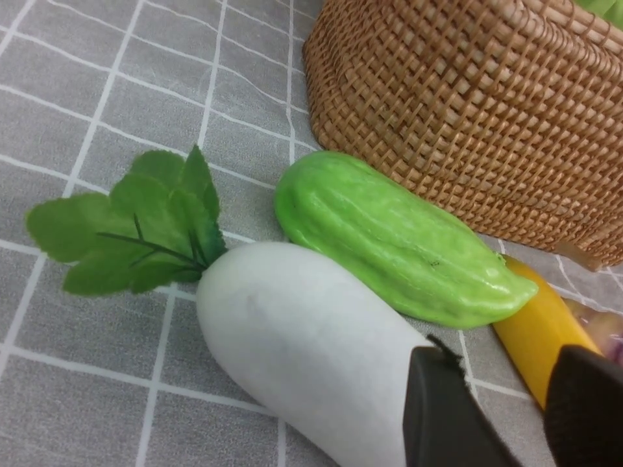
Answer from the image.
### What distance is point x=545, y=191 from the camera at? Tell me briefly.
The camera is 35.6 cm from point x=545, y=191.

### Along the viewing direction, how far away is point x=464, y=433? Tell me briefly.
Roughly 8.3 cm.

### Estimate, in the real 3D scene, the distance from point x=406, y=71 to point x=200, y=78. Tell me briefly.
11.7 cm

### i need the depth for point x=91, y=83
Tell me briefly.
About 28.5 cm.

